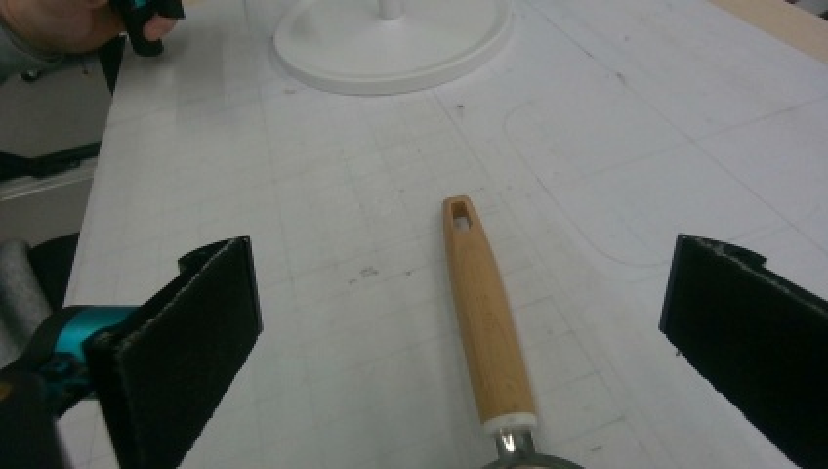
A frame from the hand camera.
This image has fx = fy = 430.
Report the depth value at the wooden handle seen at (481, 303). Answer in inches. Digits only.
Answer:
7.1
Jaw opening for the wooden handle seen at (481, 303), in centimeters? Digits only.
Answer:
2.1
